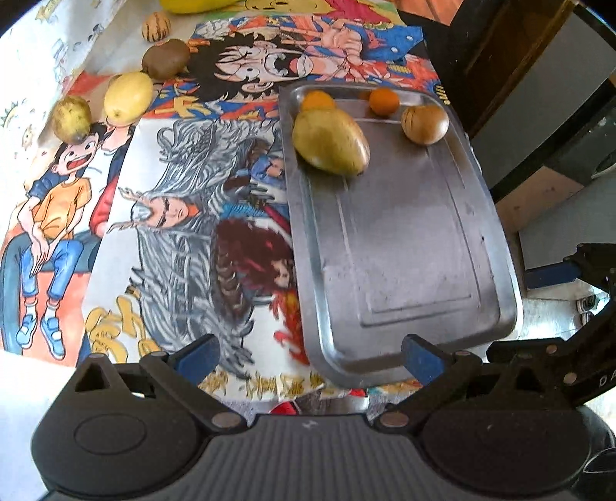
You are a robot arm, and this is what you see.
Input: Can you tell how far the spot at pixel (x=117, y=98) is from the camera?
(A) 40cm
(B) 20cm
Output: B
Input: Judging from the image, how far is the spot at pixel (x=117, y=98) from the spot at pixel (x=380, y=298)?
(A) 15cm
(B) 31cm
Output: B
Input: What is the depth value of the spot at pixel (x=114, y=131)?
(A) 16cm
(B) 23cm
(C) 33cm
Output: B
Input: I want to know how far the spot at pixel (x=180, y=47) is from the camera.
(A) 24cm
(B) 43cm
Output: A
